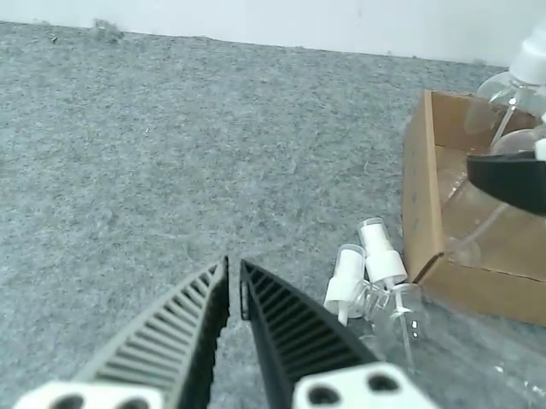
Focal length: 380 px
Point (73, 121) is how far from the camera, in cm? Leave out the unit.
38.5

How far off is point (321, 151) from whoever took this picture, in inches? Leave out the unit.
14.6

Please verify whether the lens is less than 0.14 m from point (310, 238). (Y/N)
N

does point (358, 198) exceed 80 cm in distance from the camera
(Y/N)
N

